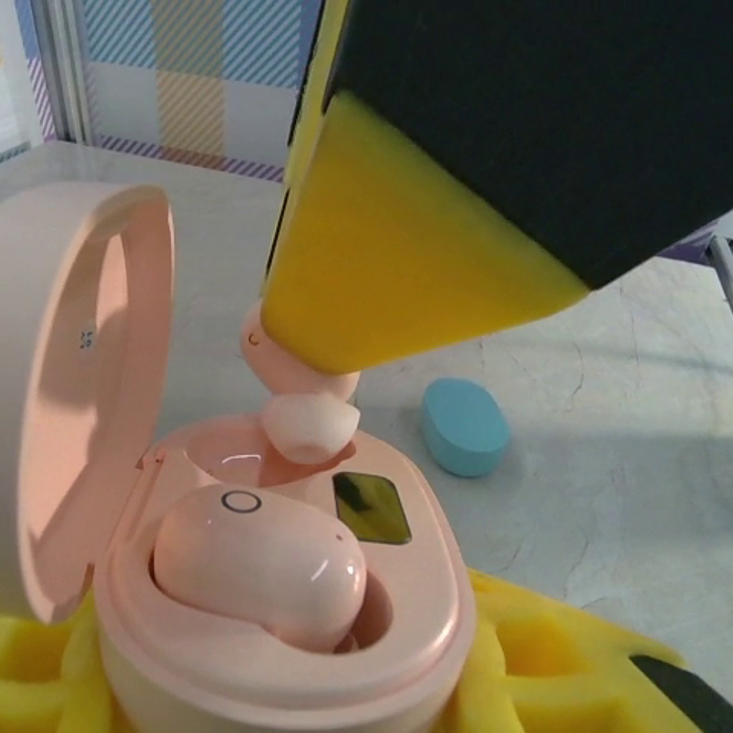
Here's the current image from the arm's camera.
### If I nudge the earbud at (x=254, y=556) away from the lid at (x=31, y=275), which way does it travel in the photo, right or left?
right

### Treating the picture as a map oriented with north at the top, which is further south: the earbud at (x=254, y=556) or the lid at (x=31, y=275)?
the earbud

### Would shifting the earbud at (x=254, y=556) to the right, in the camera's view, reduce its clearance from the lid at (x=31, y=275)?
no

